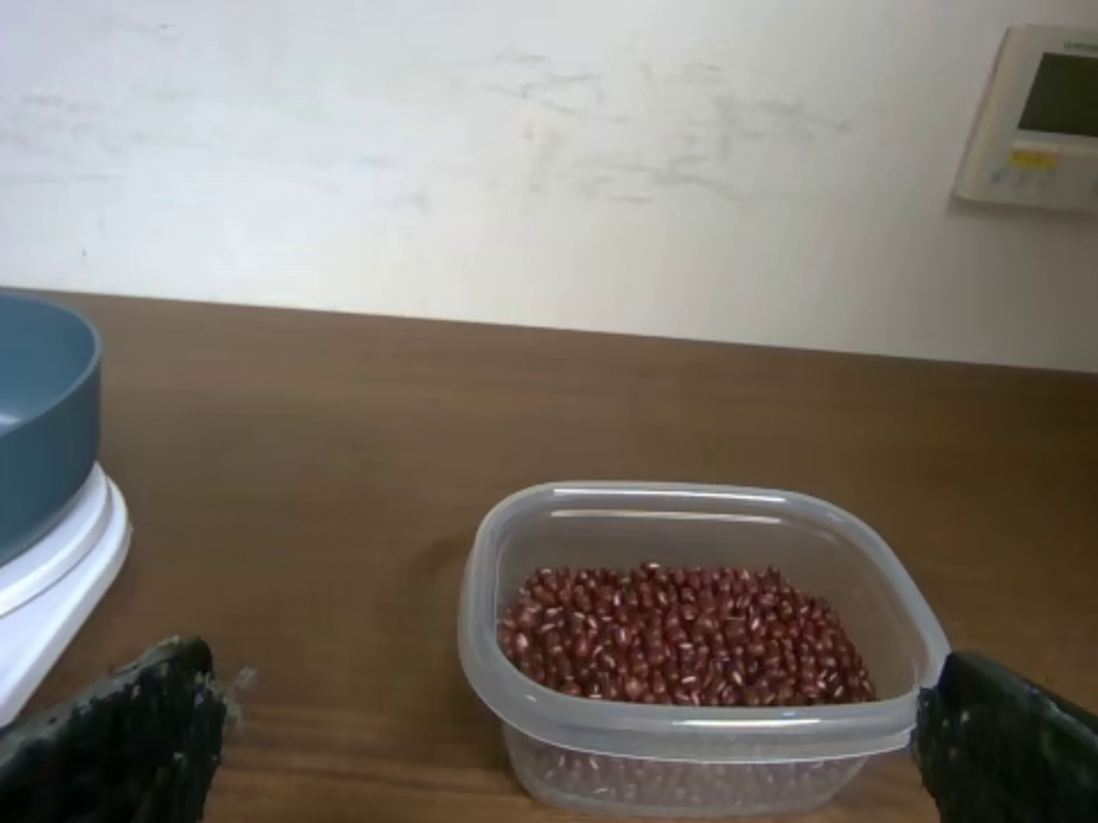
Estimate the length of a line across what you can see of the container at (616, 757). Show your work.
Actual span ≈ 15.7 cm
Edge pixels: (460, 649), (945, 649)
Span in pixels = 945 - 460 = 485 px
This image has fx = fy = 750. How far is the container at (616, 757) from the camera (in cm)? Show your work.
Depth = focal length × actual span / span in pixels = 750 × 15.7 / 485 = 24.3 cm
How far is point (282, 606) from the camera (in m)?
0.327
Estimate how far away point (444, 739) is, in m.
0.277
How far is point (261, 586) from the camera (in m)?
0.336
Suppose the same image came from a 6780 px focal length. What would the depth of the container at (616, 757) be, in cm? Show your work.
Depth = focal length × actual span / span in pixels = 6780 × 15.7 / 485 = 219.5 cm
